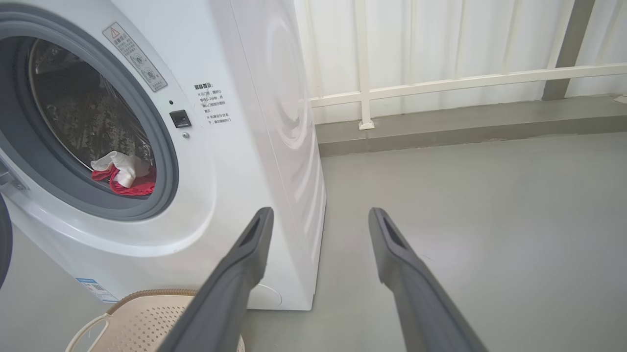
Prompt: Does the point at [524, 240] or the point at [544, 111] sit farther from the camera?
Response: point at [544, 111]

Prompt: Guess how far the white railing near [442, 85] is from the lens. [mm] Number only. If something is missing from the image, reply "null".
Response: 1075

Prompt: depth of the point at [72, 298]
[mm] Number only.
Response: 720

